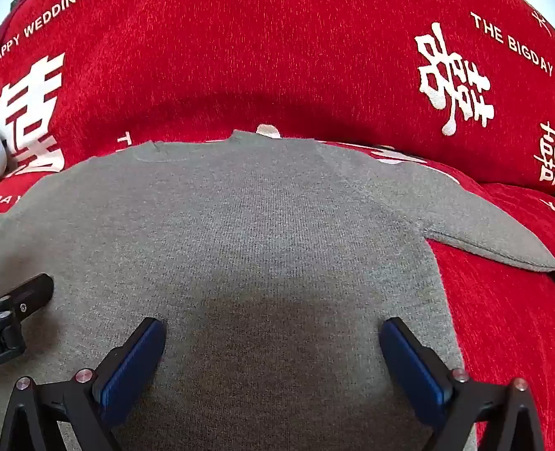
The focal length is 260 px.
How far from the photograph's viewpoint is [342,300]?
11.9 centimetres

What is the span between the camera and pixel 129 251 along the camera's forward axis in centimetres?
14.6

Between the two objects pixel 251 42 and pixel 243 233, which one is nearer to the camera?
pixel 243 233

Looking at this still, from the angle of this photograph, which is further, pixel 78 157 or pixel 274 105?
pixel 78 157

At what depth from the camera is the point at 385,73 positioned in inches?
11.56

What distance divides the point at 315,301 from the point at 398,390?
0.192ft

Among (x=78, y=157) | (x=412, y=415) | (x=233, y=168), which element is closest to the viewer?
(x=412, y=415)

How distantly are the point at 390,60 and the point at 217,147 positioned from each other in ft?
0.910

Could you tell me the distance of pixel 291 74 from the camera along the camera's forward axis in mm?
301

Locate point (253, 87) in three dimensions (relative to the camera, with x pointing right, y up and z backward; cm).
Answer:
(-3.1, 18.9, -31.3)

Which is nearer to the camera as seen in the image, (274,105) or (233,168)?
(233,168)

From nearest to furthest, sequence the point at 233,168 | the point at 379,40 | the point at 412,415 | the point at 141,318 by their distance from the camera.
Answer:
the point at 412,415, the point at 141,318, the point at 233,168, the point at 379,40

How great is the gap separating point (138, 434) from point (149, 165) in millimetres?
267

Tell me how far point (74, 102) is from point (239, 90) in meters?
0.317

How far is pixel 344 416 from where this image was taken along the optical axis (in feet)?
0.249

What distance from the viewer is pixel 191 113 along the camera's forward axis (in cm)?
34.6

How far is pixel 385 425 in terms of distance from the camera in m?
0.071

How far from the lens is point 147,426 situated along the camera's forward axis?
6.8 cm

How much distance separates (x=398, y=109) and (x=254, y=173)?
0.809 feet

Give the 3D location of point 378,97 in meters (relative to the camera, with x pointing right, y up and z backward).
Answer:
(0.142, 0.184, -0.311)

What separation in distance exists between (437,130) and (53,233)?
19.86 inches

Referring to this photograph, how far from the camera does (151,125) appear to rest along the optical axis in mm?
360

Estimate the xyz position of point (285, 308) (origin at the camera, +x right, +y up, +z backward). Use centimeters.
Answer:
(0.4, -3.9, -11.6)
